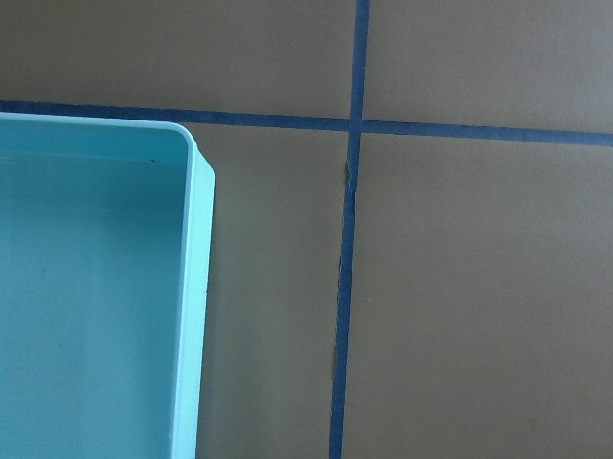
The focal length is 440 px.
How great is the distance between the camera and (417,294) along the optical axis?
0.362 metres

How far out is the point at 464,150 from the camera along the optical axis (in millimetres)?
362

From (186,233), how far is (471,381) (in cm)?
26.1

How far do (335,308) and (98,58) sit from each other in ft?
0.927

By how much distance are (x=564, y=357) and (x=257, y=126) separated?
1.035 feet

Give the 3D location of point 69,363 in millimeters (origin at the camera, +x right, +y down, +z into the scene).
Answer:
(-194, 111, 360)

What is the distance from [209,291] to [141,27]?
224 mm

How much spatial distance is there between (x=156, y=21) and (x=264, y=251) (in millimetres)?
208

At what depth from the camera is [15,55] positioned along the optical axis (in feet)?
1.188

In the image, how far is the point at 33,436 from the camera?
36.0cm

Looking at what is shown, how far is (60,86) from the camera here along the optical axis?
0.362 metres

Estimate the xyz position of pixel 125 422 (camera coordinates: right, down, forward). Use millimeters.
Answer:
(-148, 158, 360)

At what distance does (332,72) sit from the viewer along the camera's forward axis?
1.189ft

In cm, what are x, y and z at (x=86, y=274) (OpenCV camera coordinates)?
(-18.0, 3.8, 36.0)

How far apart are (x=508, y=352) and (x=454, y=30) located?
0.879ft

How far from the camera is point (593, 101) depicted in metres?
0.362

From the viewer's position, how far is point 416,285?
36.2 centimetres

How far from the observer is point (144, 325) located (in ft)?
1.181
